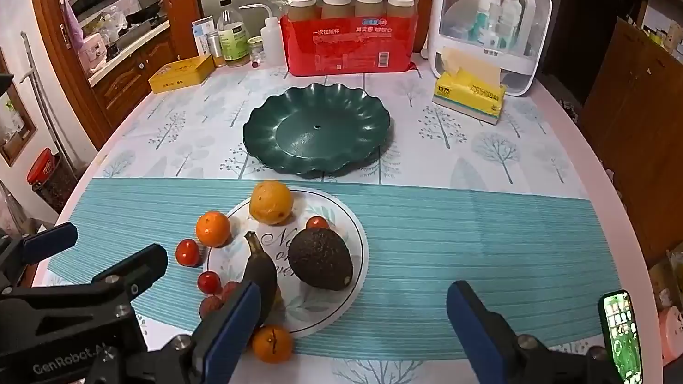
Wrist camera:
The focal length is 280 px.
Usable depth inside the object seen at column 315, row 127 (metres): 0.018 metres
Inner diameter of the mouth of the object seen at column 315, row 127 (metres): 0.217 metres
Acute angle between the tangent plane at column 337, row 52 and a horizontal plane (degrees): 82 deg
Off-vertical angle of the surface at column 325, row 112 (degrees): 87 deg
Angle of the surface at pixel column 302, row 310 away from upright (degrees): 90 deg
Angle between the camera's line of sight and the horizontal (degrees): 50 deg
